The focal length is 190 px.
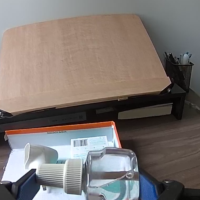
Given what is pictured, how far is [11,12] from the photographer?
472mm

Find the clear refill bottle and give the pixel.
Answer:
(100,179)

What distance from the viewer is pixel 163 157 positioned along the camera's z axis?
14.00 inches

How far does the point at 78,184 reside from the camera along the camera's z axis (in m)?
0.11

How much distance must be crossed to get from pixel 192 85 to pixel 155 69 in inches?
12.79

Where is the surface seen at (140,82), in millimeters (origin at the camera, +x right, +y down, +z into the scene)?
(84, -37, 413)

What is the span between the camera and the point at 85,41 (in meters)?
0.47

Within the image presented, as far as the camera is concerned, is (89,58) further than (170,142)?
Yes

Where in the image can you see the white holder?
(39, 155)

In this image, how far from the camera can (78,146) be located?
0.35 m

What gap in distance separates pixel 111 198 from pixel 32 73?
1.214ft

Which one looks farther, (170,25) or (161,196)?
(170,25)

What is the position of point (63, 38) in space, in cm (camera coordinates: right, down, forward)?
(-8.9, -15.7, 47.6)

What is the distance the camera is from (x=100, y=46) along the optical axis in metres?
0.47

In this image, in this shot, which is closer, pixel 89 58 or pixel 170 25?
pixel 89 58

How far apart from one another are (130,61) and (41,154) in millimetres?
284

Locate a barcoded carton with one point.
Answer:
(92, 146)

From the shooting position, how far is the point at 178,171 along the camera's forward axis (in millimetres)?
324

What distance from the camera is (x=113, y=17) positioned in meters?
0.53

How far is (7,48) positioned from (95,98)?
0.27 meters
